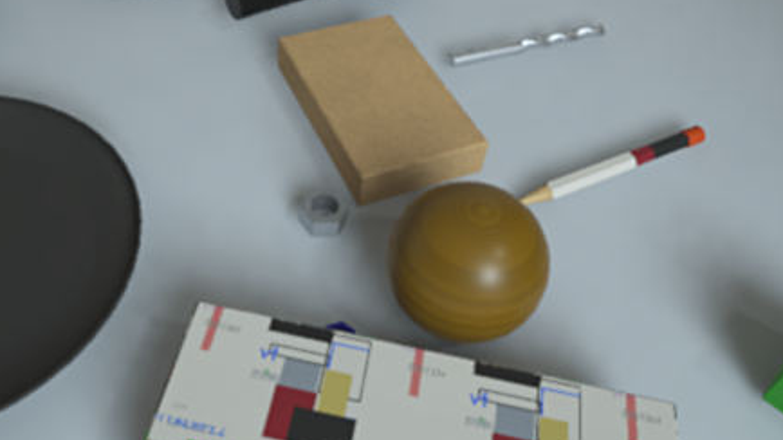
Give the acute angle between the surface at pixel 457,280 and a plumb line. 38 deg
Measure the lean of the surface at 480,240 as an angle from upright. 67 deg
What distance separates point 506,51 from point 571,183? 0.082 m
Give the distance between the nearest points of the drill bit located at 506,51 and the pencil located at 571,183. 0.066 m
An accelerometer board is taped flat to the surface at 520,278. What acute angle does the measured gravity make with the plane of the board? 38 deg
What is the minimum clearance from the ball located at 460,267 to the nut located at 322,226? 0.025 m
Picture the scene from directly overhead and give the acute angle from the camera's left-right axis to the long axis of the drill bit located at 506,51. 24 deg
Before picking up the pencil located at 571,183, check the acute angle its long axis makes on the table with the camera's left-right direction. 30 deg
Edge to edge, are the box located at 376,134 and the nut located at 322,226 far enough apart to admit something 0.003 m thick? Yes
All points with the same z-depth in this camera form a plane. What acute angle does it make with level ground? 40 deg
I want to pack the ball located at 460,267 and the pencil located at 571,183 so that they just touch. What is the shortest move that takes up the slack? 0.028 m
